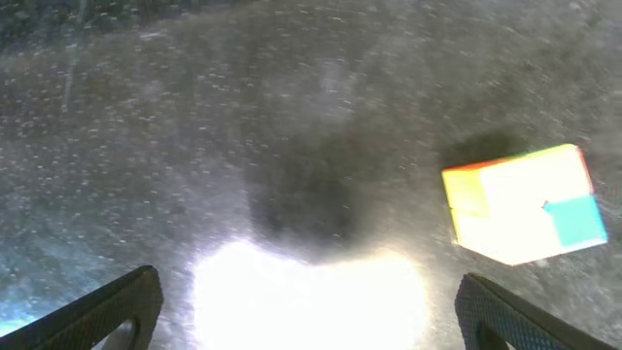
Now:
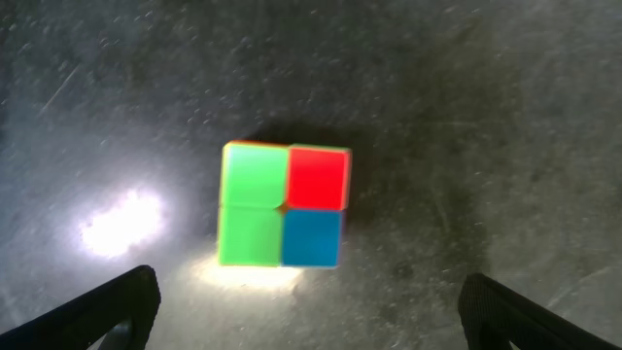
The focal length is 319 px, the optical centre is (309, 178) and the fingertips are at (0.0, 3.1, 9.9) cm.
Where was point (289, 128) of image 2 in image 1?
[479, 146]
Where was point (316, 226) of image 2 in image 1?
[576, 209]
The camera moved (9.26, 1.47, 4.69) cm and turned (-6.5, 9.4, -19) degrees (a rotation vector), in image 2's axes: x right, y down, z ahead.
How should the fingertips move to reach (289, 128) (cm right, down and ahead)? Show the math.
In image 1: (479, 146)
Lens distortion: small
Without the rotation = (479, 146) rotated by (6.5, -9.4, 19) degrees = (425, 159)
Shift in x = 425 - 289 = 136 px
Pixels from centre = 425 - 309 = 116 px
Depth = (focal length * move right - pixels from centre * move ahead) / shift = (319 * 9.26 - 116 * 4.69) / 136 = (2953.94 - 544.04) / 136 = 2409.9 / 136 = 17.7 cm
Right of the camera = (x - centre x) * depth / focal length = (289 - 309) * 17.7 / 319 = -1.1 cm
Down from the camera = (y - centre y) * depth / focal length = (128 - 178) * 17.7 / 319 = -2.8 cm
Offset = (right, down, depth) - fingertips = (-1.1, -2.8, 17.7) - (0.0, 3.1, 9.9) = (-1.1, -5.9, 7.8) cm
Would closing now pinch that exact spot? no
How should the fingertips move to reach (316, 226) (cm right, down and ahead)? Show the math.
In image 1: (576, 209)
Lens distortion: small
Without the rotation = (576, 209) rotated by (6.5, -9.4, 19) degrees = (479, 239)
Shift in x = 479 - 316 = 163 px
Pixels from centre = 479 - 309 = 170 px
Depth = (focal length * move right - pixels from centre * move ahead) / shift = (319 * 9.26 - 170 * 4.69) / 163 = (2953.94 - 797.3) / 163 = 2156.64 / 163 = 13.2 cm
Right of the camera = (x - centre x) * depth / focal length = (316 - 309) * 13.2 / 319 = 0.3 cm
Down from the camera = (y - centre y) * depth / focal length = (226 - 178) * 13.2 / 319 = 2.0 cm
Offset = (right, down, depth) - fingertips = (0.3, 2.0, 13.2) - (0.0, 3.1, 9.9) = (0.3, -1.1, 3.3) cm
Would closing now pinch that exact spot? no
